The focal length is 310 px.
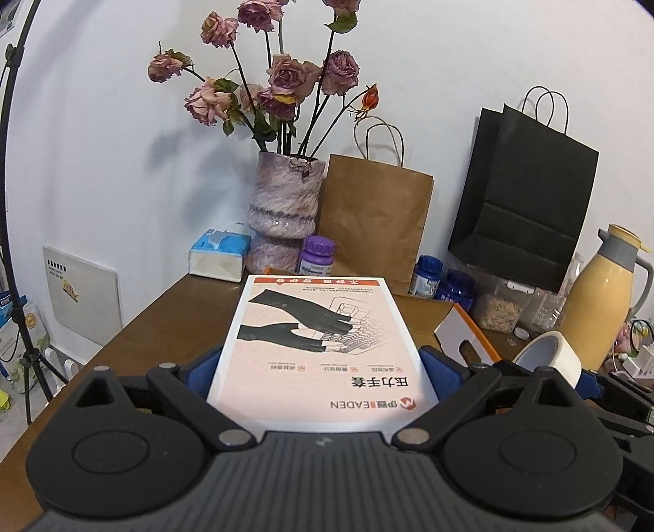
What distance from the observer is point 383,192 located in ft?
1.771

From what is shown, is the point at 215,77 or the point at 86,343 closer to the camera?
the point at 215,77

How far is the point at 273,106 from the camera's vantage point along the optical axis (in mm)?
392

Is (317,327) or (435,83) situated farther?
(435,83)

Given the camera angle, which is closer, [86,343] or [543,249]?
[543,249]

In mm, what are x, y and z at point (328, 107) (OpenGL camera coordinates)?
(7, 334, -551)

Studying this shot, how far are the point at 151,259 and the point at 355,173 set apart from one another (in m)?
0.570

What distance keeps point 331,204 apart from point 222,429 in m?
0.542

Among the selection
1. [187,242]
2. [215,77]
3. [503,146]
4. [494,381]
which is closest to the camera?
[494,381]

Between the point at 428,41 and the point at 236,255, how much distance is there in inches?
23.04

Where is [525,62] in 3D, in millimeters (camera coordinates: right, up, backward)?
(451, 473, -450)

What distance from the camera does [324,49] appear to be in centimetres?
50.2

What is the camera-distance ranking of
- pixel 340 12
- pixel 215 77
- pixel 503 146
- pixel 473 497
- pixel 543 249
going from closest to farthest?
pixel 473 497 < pixel 340 12 < pixel 503 146 < pixel 543 249 < pixel 215 77

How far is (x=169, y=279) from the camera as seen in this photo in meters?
0.737

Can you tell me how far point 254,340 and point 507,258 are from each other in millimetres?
545

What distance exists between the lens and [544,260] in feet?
1.647

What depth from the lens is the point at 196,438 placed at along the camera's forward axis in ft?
0.180

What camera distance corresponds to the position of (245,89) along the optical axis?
0.479 m

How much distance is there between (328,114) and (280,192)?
207mm

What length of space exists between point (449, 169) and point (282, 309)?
1.844 ft

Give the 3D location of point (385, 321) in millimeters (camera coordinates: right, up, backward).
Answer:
(29, -24, -145)

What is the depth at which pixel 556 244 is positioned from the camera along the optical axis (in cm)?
48.6

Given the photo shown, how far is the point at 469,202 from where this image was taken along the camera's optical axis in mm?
549
